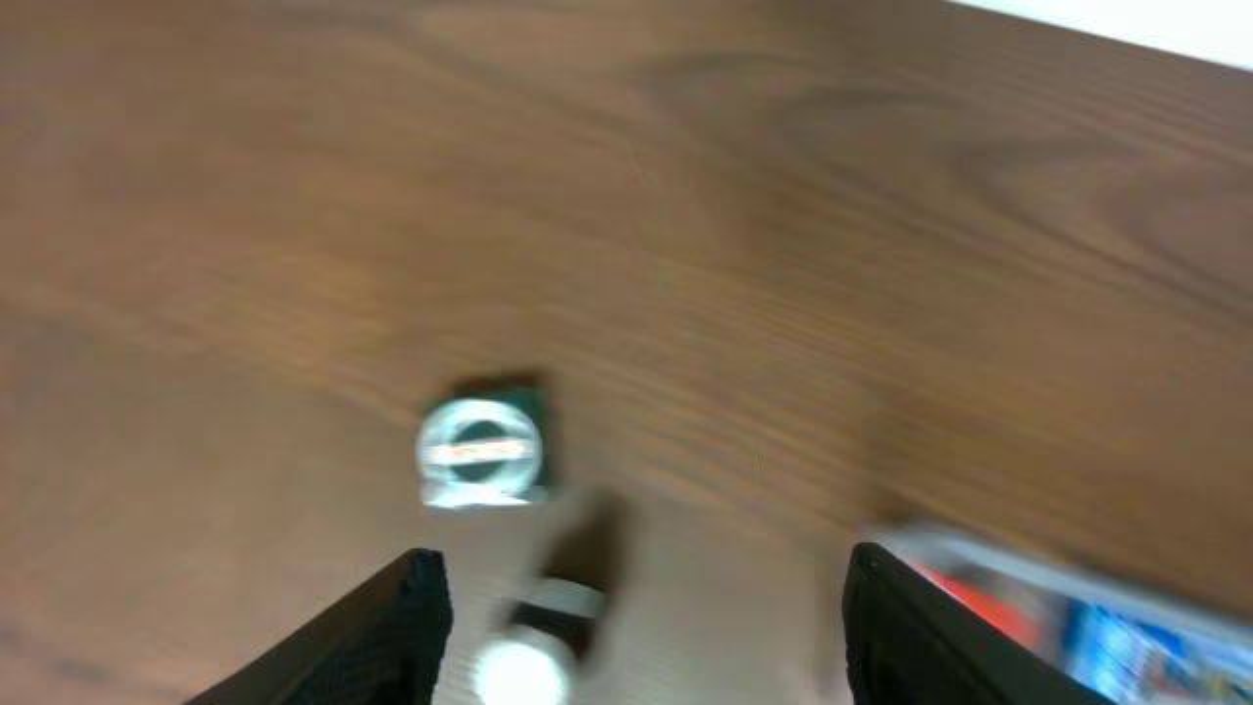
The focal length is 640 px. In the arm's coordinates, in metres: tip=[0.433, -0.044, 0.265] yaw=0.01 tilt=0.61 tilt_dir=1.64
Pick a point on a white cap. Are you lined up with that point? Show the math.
White cap: at (523, 666)
Spot straight below the gripper: (645, 485)
Offset right in the picture ~ -0.047 m
Offset up in the picture ~ -0.067 m
Picture right, in the arm's axes = (cos(yaw), sin(yaw)) = (cos(0.01), sin(0.01)) = (1.000, 0.010)
Picture up, in the arm's axes = (-sin(yaw), cos(yaw)) = (-0.010, 1.000)
Move = offset right * picture right + offset up * picture up = -0.047 * (1.000, 0.010) + (-0.067) * (-0.010, 1.000) = (-0.046, -0.067) m
Target = tip + move = (0.433, -0.044) + (-0.046, -0.067) = (0.387, -0.111) m
Distance to move = sqrt((-0.046)**2 + (-0.067)**2) = 0.081 m
Lined up (within 0.02 m)? 0.081 >= 0.02, so no
